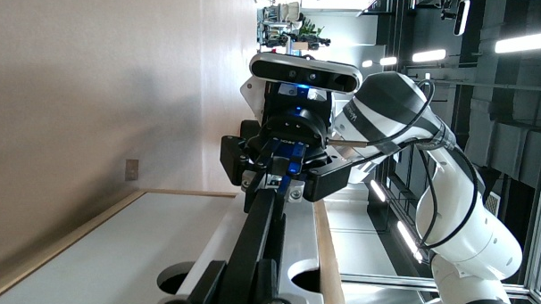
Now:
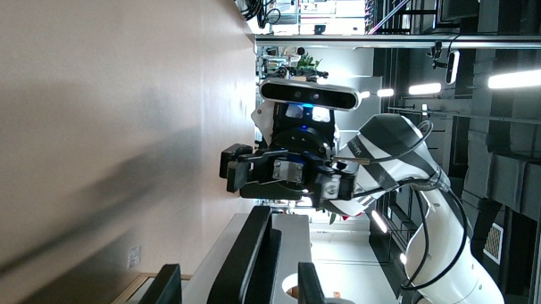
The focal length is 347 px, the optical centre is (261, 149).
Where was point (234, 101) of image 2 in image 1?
[234, 46]
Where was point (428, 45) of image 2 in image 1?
out of view
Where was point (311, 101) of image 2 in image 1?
moved
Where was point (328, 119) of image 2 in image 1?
moved
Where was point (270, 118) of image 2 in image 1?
moved
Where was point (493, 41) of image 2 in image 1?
out of view
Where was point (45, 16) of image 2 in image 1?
out of view
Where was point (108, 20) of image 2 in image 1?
out of view
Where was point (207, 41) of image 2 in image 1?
out of view
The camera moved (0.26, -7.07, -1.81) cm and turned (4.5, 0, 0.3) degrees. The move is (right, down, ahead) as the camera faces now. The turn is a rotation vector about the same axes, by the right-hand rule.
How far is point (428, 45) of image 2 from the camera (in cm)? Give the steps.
Same point in image 1: out of view, so can't triangulate
Depth ≈ 130.4 cm
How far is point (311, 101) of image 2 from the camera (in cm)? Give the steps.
Same point in image 1: it moved, so can't triangulate
Depth ≈ 39.5 cm
